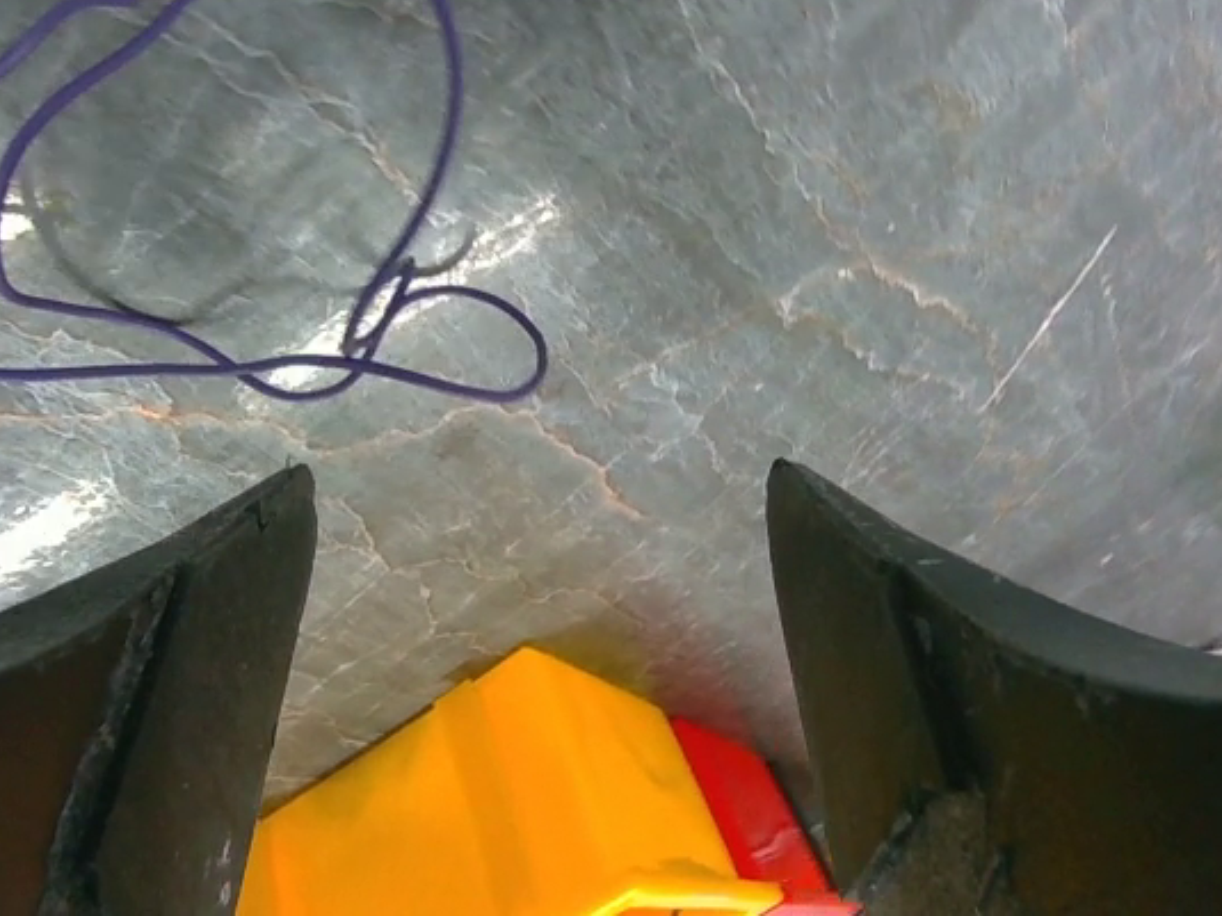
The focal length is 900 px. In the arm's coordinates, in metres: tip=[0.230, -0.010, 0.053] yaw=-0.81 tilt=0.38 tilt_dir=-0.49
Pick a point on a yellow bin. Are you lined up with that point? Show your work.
Yellow bin: pixel (540, 796)
Spot straight below the gripper: (457, 324)
Error right in the picture ≈ 0.001 m
Error up in the picture ≈ -0.139 m
Picture right, in the arm's axes = (cos(yaw), sin(yaw)) = (cos(-0.81), sin(-0.81)) = (0.689, -0.724)
Picture up, in the arm's axes = (-sin(yaw), cos(yaw)) = (0.724, 0.689)
Move = error right * picture right + error up * picture up = 0.001 * (0.689, -0.724) + (-0.139) * (0.724, 0.689) = (-0.100, -0.096) m
New position = tip + move = (0.230, -0.010) + (-0.100, -0.096) = (0.130, -0.106) m
Distance to move = sqrt((-0.100)^2 + (-0.096)^2) = 0.139 m
Lined up (within 0.02 m)? 0.139 >= 0.02, so no
